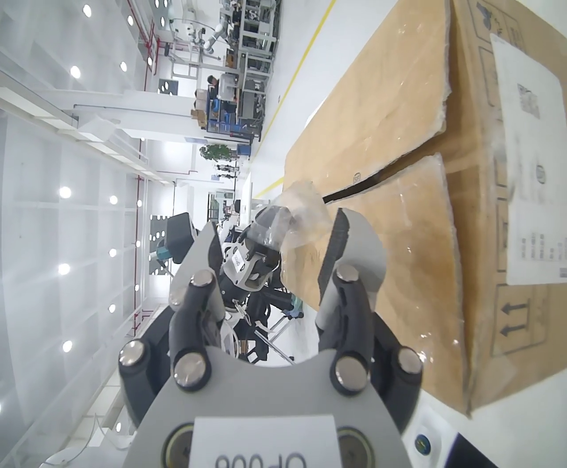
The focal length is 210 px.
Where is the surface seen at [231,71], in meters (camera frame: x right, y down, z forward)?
(-1.036, -3.700, 4.867)

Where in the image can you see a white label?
(526,155)

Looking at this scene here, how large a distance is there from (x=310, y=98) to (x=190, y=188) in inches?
219.45

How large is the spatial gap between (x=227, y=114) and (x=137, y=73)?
2799 millimetres

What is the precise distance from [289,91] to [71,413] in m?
7.995

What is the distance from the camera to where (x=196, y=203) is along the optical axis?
22.943ft

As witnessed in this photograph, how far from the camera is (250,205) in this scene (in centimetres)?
218.2

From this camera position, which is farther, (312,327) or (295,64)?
(295,64)

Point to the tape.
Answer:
(300, 208)

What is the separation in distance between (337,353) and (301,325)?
2.434m

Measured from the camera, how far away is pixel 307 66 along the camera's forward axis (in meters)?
2.373

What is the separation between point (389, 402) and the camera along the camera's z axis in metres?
0.058

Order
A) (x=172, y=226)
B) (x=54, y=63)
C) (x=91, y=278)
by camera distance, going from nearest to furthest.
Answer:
(x=172, y=226)
(x=54, y=63)
(x=91, y=278)

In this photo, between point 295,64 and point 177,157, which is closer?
point 295,64

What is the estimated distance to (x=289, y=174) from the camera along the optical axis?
1.104ft

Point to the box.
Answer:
(399, 110)

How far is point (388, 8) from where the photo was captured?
111.1 cm

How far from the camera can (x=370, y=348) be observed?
0.062 meters

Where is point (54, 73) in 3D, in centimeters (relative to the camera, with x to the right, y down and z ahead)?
(-394.4, -278.7, 338.9)

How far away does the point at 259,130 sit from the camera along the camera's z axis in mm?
5516
